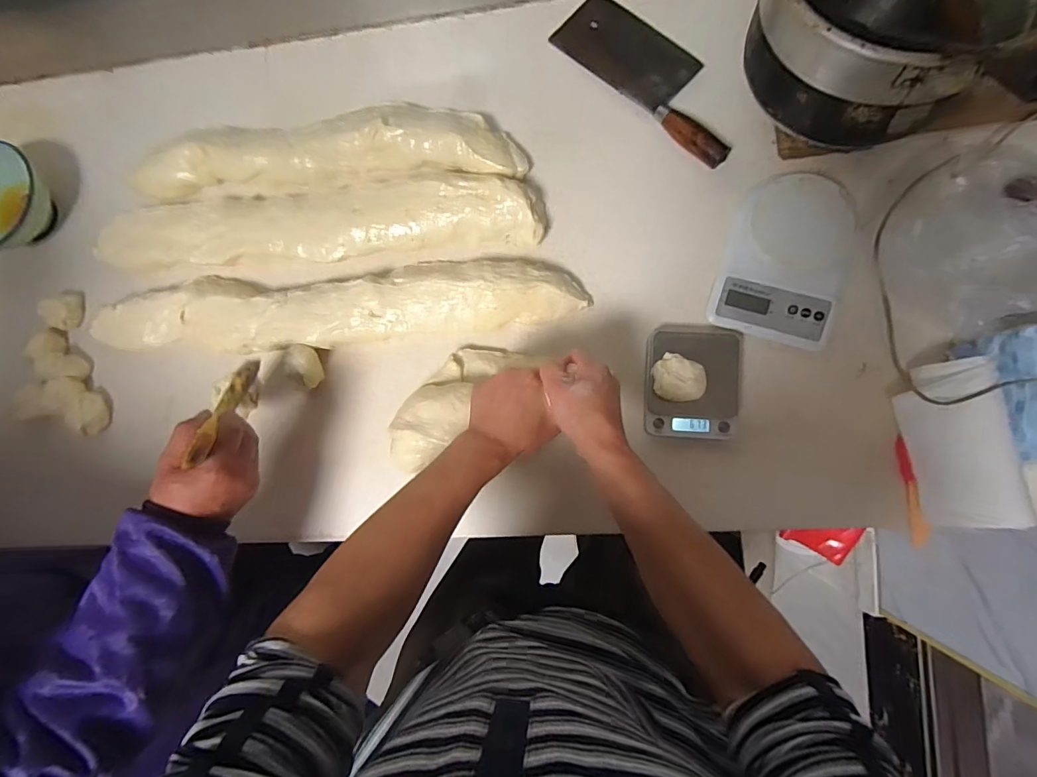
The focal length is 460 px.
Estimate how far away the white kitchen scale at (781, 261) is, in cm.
56.0
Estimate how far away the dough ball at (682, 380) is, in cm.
52.6
